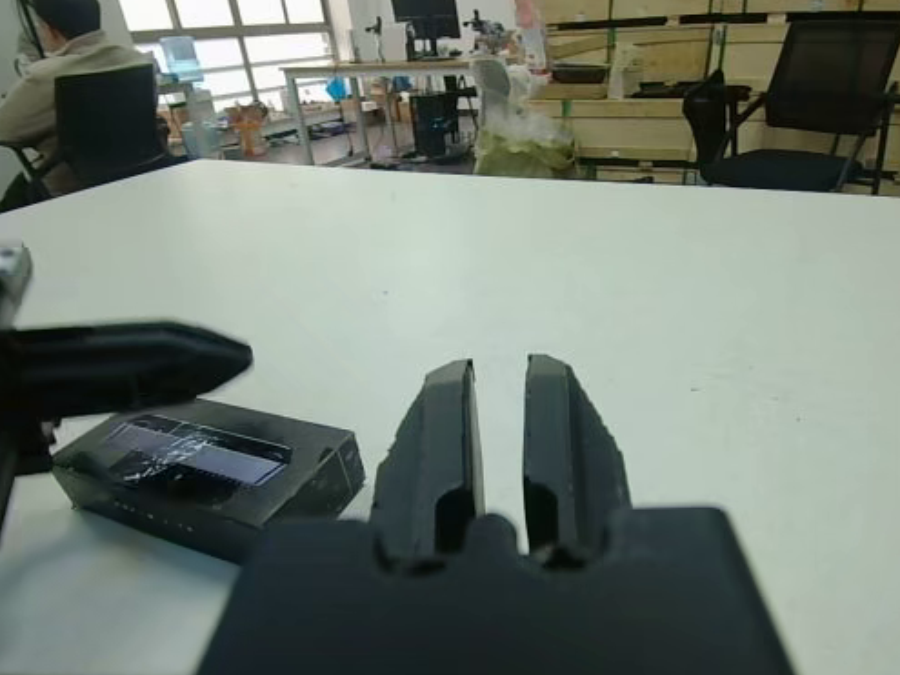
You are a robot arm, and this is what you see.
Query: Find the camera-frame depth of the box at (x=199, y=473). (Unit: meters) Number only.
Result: 0.207
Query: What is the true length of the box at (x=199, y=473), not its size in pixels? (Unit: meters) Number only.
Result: 0.118
